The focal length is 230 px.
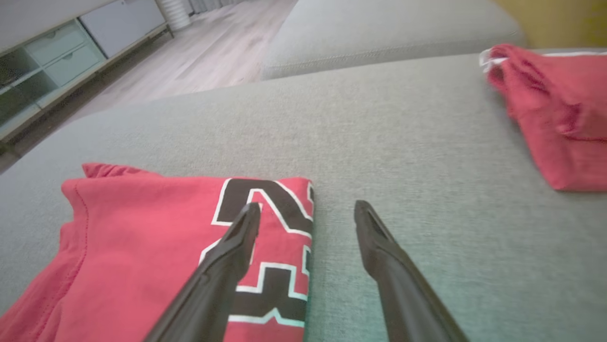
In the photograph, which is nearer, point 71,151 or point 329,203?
point 329,203

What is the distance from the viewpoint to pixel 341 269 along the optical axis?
0.480 ft

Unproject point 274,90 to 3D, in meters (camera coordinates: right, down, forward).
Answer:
(-0.041, -0.136, 0.321)

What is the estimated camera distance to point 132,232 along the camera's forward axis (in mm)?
159

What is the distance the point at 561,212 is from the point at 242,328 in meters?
0.20

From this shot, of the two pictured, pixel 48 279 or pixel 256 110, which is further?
pixel 256 110

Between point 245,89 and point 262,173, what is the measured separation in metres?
0.21

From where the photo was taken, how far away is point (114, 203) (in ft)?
0.57

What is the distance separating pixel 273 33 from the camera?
1.82m

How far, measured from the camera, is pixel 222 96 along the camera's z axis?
13.84 inches

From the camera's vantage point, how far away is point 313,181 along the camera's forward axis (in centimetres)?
19.1

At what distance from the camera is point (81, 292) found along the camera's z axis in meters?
0.14

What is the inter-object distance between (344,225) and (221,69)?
170.8cm

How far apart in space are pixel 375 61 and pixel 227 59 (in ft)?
5.03

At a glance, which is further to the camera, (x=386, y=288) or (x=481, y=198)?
(x=481, y=198)

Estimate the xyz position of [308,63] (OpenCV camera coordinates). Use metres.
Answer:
(0.010, -0.264, 0.485)

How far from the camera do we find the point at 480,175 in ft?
0.54
